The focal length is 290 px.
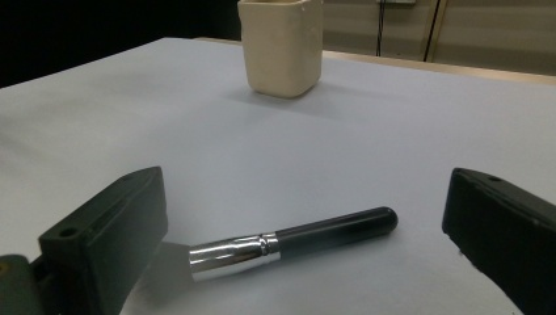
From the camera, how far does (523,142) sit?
0.255 meters

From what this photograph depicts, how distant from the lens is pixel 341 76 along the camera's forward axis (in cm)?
40.8

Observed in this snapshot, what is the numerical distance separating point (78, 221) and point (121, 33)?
4.613ft

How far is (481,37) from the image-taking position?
1.233 meters

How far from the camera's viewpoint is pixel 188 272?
0.572 feet

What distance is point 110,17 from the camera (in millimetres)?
1151

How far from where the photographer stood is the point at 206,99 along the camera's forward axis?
1.249 ft

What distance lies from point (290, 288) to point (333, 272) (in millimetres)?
27

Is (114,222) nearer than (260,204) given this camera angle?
Yes

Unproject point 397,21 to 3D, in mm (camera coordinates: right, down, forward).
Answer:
(573, -644, 1349)

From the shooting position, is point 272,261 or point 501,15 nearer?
point 272,261

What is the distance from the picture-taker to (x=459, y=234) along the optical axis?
8.5 cm

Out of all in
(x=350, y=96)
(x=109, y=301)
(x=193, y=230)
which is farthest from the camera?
(x=350, y=96)

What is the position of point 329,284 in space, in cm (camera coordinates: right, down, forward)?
(3.0, 7.3, 16.2)

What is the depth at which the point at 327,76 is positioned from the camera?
1.351 ft

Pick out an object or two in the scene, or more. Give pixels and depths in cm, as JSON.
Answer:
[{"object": "big brush", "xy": [302, 239], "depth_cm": 17.1}, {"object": "cup", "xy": [282, 43], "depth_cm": 31.4}]

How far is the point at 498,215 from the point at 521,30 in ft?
5.031

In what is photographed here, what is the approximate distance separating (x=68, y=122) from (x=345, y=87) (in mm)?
353
